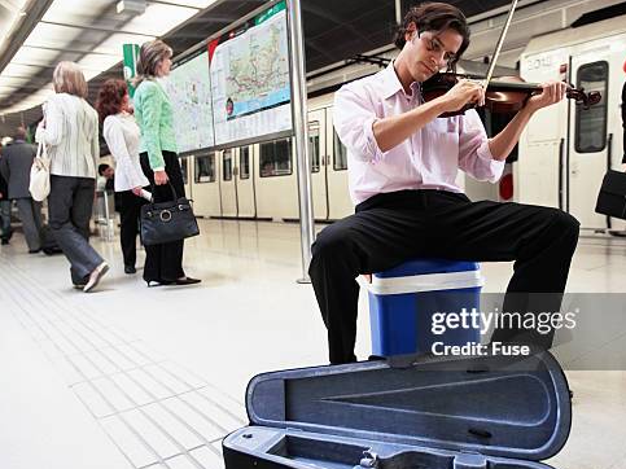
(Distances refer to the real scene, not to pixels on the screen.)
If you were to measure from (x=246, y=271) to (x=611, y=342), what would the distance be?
3.05m

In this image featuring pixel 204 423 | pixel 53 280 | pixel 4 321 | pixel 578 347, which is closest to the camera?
pixel 204 423

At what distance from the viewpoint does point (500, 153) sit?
166cm

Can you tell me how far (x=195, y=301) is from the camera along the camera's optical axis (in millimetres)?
3377

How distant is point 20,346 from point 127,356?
69 cm

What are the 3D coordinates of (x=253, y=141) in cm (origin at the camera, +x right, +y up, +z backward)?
(-47, 74, -404)

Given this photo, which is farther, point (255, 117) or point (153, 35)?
point (153, 35)

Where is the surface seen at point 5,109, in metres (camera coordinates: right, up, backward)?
(-9.61, 3.92, -16.30)

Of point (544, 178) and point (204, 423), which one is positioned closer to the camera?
point (204, 423)

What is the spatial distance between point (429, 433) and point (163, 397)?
3.44 ft

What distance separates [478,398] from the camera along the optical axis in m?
1.18

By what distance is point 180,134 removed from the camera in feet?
17.9

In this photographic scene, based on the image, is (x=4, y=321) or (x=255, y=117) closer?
(x=4, y=321)

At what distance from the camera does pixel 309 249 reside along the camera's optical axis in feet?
12.2

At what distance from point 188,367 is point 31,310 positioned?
6.12ft

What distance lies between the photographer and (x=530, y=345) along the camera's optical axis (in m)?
1.18

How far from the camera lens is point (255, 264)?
15.7 ft

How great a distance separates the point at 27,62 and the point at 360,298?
9.75m

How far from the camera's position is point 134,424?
5.40 feet

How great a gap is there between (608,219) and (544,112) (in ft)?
4.59

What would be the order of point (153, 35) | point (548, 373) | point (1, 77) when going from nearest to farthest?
point (548, 373) < point (153, 35) < point (1, 77)

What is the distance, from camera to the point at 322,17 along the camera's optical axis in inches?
307

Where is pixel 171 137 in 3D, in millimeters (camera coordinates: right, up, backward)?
(-1037, 712, -3748)
